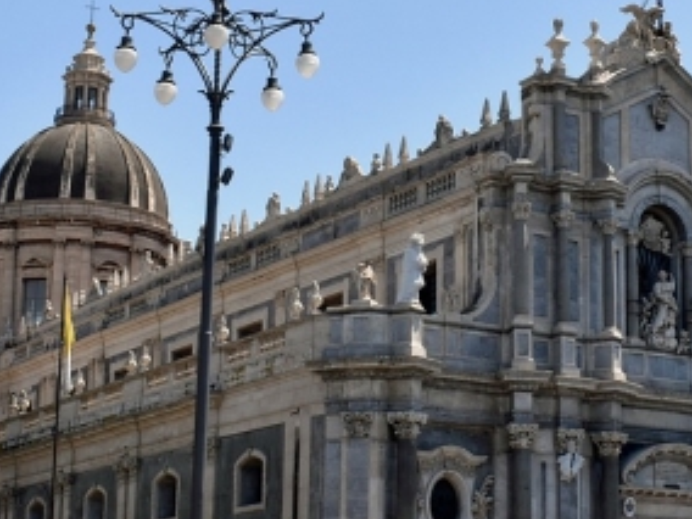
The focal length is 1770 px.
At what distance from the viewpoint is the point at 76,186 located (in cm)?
7309

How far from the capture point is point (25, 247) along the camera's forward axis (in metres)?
72.7

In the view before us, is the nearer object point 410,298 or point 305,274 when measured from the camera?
point 410,298

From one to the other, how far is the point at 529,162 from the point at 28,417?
66.7ft

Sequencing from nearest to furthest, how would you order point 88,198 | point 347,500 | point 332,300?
point 347,500, point 332,300, point 88,198

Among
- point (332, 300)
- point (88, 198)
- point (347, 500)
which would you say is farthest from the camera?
point (88, 198)

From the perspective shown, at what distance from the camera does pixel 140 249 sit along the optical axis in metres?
72.6

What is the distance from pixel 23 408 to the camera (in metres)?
55.3

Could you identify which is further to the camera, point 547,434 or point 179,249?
point 179,249

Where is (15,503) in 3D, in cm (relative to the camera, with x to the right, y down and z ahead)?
(-954, 708, 5310)

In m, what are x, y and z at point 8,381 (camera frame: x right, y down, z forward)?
(-12.18, 4.41, 66.28)

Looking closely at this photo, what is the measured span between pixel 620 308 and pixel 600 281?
2.84 ft

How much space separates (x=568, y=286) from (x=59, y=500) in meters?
16.8

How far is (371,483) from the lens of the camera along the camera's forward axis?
36.9 meters

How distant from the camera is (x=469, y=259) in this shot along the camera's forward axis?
40753mm

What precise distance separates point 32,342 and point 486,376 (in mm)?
29182

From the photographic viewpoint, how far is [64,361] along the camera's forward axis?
4637 cm

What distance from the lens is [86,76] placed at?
7722cm

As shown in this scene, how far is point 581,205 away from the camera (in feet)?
134

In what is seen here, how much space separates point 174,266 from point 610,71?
1792cm

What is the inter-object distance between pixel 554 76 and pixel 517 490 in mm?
9580

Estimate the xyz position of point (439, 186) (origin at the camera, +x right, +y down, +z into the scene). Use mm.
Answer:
(2225, -1737, 42164)
